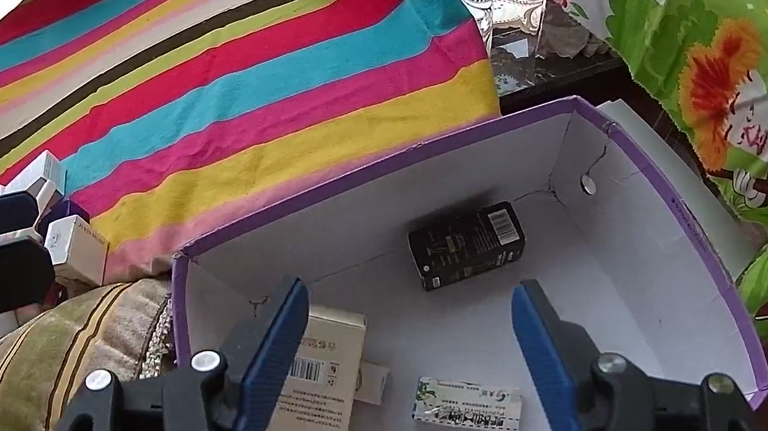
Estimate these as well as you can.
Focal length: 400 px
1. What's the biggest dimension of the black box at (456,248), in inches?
3.3
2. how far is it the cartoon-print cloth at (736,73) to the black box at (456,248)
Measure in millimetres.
261
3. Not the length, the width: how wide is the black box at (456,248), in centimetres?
4.8
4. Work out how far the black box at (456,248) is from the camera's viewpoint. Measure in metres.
0.288
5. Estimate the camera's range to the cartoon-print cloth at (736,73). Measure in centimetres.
22.1
